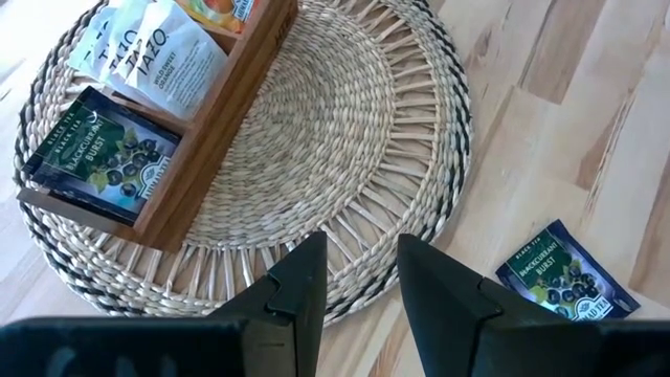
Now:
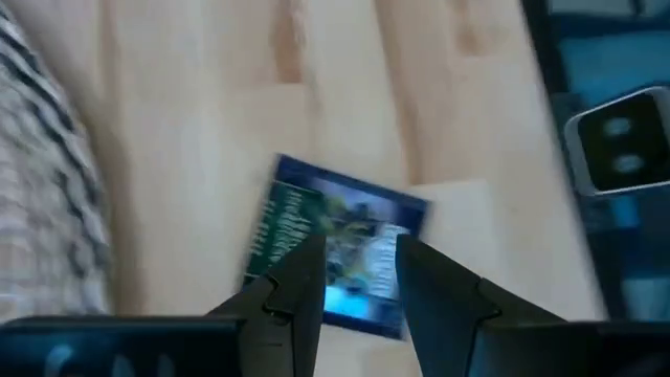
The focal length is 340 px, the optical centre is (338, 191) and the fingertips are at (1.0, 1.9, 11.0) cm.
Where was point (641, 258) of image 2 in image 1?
out of view
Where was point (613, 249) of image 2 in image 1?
out of view
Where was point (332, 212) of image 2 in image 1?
[572, 267]
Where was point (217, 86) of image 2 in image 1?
[538, 169]
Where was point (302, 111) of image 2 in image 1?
[580, 205]
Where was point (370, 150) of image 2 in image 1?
[610, 250]
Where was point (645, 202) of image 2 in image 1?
out of view
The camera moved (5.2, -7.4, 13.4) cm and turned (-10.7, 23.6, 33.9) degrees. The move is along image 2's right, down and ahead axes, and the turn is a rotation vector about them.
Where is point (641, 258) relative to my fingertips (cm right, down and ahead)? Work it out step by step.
Match in image 1: out of view, so can't triangulate
Estimated depth ≈ 16.5 cm
Right of the camera ≈ 14.9 cm
Down from the camera ≈ 3.3 cm
From the fingertips = (right, down, depth) - fingertips = (14.9, 3.3, 16.5) - (1.0, 1.9, 11.0) = (13.9, 1.4, 5.5) cm
Would the fingertips close on that exact spot? no
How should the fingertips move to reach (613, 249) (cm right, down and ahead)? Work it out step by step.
Match in image 1: out of view, so can't triangulate
Estimated depth ≈ 17.7 cm
Right of the camera ≈ 14.6 cm
Down from the camera ≈ 3.1 cm
From the fingertips = (right, down, depth) - fingertips = (14.6, 3.1, 17.7) - (1.0, 1.9, 11.0) = (13.6, 1.2, 6.7) cm
Would the fingertips close on that exact spot? no
